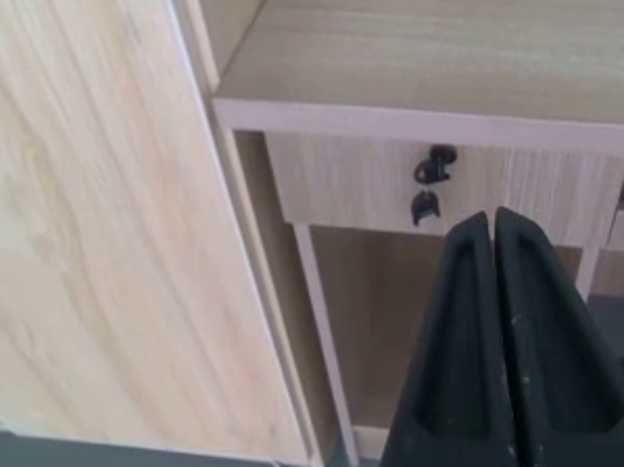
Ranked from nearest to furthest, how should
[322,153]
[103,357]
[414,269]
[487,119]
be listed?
[487,119], [322,153], [103,357], [414,269]

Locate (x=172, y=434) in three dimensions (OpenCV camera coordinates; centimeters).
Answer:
(-17.8, 26.9, 96.6)

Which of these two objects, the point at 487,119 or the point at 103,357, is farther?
the point at 103,357

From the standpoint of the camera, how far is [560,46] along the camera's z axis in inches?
21.69

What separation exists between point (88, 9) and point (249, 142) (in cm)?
14.8

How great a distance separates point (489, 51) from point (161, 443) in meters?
0.70

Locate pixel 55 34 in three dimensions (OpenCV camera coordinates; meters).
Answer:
(-0.170, -0.135, 0.528)

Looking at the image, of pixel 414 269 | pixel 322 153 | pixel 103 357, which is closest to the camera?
pixel 322 153

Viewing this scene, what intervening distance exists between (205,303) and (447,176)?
30.0 cm

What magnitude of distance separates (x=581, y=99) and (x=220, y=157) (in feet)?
0.92

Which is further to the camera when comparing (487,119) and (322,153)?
(322,153)

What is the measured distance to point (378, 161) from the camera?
22.09 inches

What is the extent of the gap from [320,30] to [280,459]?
61.9cm

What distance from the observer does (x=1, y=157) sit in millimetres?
630

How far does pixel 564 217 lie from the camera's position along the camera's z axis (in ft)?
1.87

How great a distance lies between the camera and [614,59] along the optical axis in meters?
0.53

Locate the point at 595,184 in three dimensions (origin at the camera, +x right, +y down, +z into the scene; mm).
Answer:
(226, -38, 536)

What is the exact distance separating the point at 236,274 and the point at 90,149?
6.65 inches

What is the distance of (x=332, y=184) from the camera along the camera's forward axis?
23.29 inches

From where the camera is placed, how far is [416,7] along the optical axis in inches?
23.78

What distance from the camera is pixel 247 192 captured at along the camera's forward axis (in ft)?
2.00

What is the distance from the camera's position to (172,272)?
700mm
